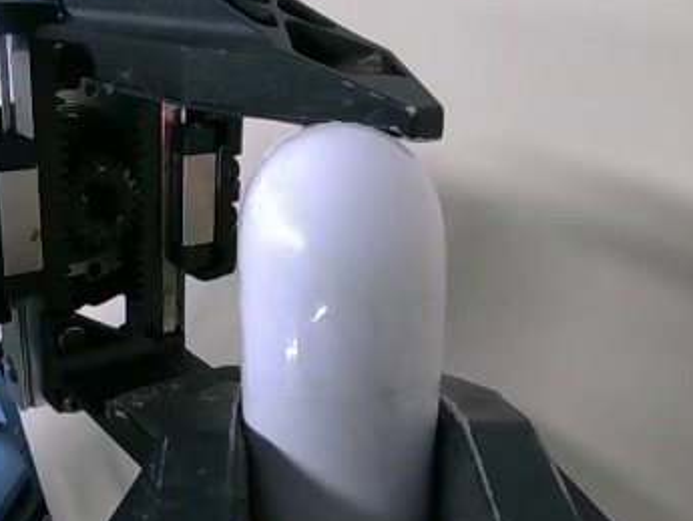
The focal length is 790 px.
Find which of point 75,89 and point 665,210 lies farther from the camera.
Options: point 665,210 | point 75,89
point 665,210
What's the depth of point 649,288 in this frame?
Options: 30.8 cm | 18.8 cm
18.8 cm
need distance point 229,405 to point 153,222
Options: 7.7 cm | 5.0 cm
7.7 cm
